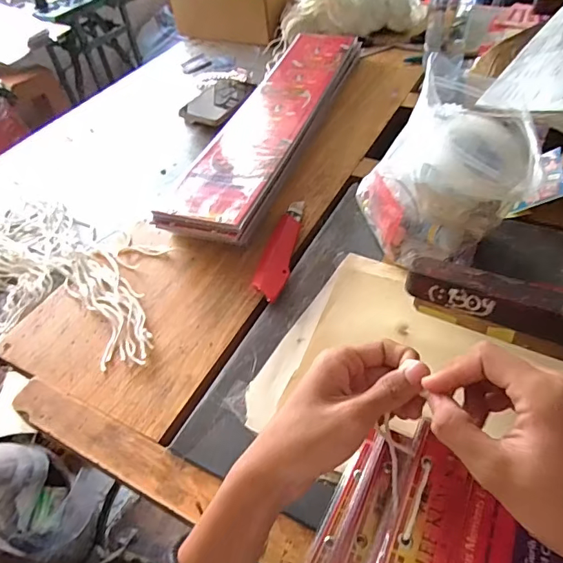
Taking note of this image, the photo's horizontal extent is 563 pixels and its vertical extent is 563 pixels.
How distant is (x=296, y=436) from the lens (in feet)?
0.91

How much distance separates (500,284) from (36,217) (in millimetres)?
579

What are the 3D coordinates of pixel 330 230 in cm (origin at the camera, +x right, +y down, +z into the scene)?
(5.8, -6.0, 53.7)

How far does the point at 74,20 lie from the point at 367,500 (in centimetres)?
255.4

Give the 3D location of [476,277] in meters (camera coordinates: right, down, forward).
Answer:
(0.152, -0.003, 0.354)

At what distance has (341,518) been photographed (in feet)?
1.03

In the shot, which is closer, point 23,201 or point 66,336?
point 66,336

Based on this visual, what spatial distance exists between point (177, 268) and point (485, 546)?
1.276ft

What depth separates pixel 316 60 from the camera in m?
0.78

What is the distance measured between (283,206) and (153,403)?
11.46 inches

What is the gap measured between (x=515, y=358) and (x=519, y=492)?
0.221 feet

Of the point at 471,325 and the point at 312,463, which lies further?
the point at 471,325

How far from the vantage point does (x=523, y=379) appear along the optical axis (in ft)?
0.78

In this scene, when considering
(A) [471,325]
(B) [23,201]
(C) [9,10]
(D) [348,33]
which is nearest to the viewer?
(A) [471,325]

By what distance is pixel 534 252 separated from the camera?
48.5cm

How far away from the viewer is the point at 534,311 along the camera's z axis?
337mm

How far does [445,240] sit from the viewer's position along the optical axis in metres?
0.44

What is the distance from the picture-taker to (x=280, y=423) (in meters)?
0.28

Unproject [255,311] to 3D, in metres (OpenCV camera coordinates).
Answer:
(-0.026, 0.031, 0.463)

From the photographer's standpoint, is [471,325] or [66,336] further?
[66,336]

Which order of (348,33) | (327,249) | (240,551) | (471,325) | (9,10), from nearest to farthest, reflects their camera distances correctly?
1. (240,551)
2. (471,325)
3. (327,249)
4. (348,33)
5. (9,10)

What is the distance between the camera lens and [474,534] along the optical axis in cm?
26.7

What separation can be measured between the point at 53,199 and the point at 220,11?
2.106 feet
